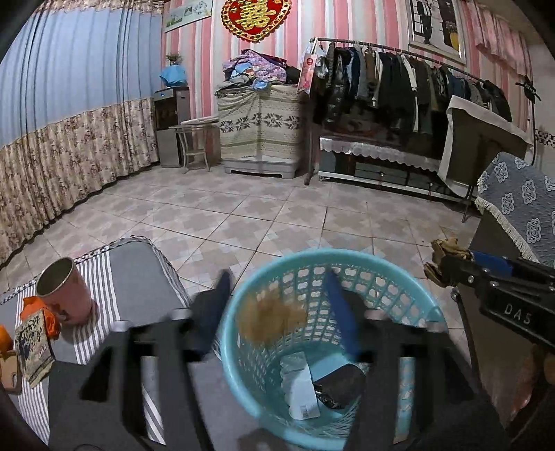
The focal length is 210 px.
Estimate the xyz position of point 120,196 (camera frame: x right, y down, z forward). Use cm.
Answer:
(-158.1, -24.4, 172.5)

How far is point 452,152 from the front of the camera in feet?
4.042

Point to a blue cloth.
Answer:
(520, 215)

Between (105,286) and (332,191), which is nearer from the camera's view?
(105,286)

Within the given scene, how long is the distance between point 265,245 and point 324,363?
0.806m

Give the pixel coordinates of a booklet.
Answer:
[33,347]

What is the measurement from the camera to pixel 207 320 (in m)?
0.080

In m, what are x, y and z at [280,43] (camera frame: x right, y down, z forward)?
(0.037, -1.882, 1.706)

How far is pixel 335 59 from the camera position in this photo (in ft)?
4.327

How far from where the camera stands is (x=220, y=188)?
1.801m

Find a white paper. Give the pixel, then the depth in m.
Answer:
(298, 385), 0.295 m

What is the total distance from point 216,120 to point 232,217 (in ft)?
4.085

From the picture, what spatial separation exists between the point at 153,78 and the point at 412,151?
317.0 cm

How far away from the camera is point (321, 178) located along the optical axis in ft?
6.599

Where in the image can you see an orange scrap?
(35, 307)

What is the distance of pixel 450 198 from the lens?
1603mm

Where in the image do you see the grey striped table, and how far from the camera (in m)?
[132, 270], 0.267 m

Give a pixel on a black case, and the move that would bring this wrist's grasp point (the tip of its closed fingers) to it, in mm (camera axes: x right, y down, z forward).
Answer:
(342,386), offset (107, 238, 132)

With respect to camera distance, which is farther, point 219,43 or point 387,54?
point 219,43

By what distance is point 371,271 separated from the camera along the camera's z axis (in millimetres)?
276

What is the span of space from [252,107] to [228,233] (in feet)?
3.899

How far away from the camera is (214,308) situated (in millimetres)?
90

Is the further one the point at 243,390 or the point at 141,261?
the point at 141,261
